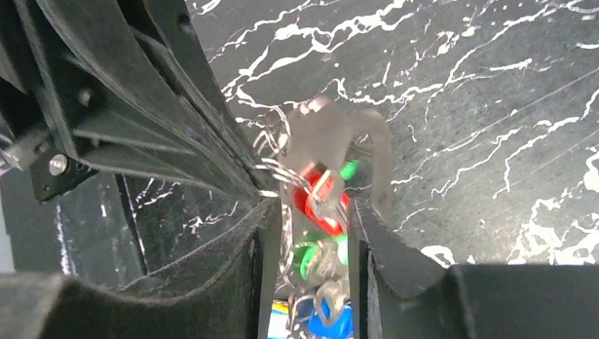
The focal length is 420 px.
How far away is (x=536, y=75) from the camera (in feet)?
0.89

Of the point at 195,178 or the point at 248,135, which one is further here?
the point at 248,135

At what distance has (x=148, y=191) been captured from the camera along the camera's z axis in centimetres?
36.6

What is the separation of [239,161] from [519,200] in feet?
0.60

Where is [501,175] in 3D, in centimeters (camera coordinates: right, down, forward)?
(13.1, 0.4, 26.4)

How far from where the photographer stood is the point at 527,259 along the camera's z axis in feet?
0.81

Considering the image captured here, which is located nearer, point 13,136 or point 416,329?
point 416,329

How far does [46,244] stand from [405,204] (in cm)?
31.8

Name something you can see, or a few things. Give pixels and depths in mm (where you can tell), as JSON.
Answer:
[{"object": "keyring", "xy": [364, 120]}, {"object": "red-tagged key", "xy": [310, 191], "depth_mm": 202}]

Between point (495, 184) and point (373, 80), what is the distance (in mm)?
116

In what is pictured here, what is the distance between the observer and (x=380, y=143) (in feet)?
0.98

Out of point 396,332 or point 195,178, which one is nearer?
point 396,332

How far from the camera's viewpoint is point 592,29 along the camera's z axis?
26.4 cm

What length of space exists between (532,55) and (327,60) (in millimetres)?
149

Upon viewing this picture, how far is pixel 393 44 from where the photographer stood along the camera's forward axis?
12.43 inches

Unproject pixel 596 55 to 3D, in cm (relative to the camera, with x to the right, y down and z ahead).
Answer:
(19.6, -7.6, 25.9)

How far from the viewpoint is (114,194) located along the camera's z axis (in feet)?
1.25

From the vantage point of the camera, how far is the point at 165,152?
190mm
